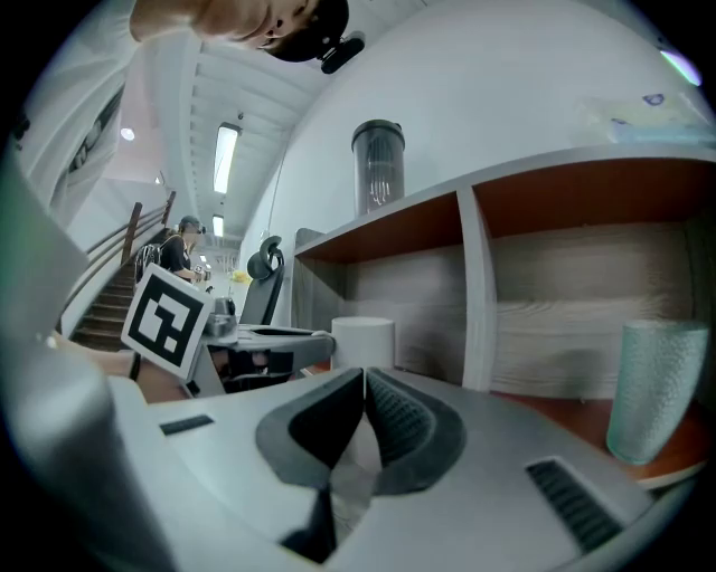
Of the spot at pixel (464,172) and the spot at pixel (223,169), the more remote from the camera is the spot at pixel (223,169).
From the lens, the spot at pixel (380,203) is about 20 cm away.
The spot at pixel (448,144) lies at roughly 23 cm from the camera.
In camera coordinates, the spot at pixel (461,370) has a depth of 20 cm.
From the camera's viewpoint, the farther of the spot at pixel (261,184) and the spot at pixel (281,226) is the spot at pixel (261,184).
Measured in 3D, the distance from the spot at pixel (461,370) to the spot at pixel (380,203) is 25 cm.
